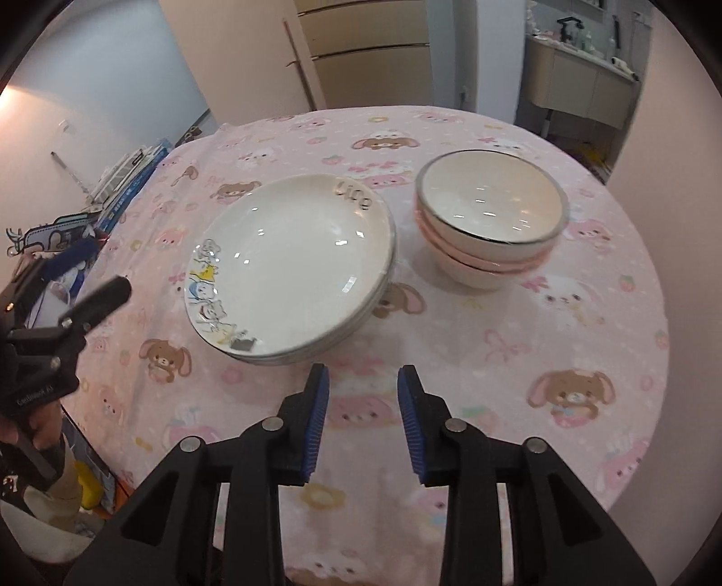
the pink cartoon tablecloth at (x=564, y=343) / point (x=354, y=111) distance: 508 mm.
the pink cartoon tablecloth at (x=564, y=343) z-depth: 196 mm.
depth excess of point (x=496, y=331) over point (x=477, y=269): 38 mm.
